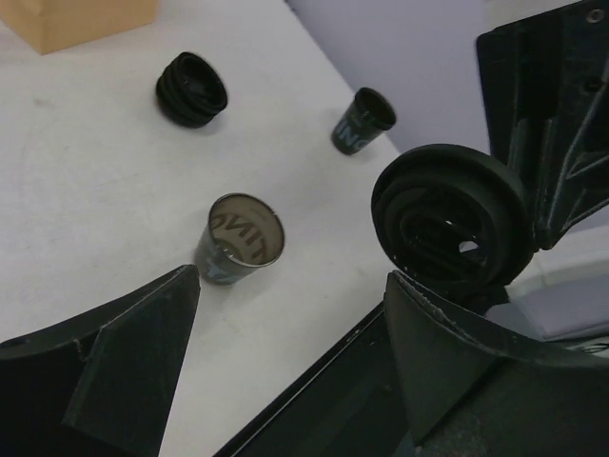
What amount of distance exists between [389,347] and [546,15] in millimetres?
459

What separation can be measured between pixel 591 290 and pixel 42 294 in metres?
0.907

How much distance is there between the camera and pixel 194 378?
38.7 cm

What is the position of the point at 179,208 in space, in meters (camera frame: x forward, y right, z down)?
(0.472, -0.156, -0.031)

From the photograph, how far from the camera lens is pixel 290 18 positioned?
0.860 meters

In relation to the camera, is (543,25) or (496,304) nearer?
(543,25)

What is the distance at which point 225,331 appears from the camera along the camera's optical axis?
16.86 inches

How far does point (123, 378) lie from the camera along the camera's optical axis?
0.089 metres

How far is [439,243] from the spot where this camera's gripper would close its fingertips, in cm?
9.1

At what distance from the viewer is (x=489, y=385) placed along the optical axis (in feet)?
0.210

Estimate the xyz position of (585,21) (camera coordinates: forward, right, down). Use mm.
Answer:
(175, 134, -100)

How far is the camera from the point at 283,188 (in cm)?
58.6

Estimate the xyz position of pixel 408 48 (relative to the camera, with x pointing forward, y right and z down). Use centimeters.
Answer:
(81.3, 23.2, -40.4)

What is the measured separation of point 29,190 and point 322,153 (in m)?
0.447

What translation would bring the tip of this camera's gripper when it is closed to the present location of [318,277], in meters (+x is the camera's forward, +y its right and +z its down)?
(0.391, 0.027, 0.047)

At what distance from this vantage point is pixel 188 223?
1.538 ft

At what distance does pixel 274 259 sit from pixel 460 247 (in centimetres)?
23.4

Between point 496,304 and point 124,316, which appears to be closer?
point 124,316

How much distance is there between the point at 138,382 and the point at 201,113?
0.471 meters

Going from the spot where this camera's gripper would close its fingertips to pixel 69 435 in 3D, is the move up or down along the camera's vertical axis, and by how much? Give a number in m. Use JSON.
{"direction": "down", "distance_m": 0.022}

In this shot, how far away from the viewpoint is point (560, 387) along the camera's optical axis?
47 millimetres

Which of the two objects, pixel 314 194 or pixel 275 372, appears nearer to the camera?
pixel 275 372

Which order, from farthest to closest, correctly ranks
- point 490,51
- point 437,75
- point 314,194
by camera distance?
point 437,75, point 314,194, point 490,51

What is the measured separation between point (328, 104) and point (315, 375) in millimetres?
539

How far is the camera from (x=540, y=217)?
0.555 ft

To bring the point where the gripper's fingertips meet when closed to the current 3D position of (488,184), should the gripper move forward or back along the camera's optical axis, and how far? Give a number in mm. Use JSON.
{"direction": "forward", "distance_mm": 20}

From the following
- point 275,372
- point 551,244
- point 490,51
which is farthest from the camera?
point 275,372
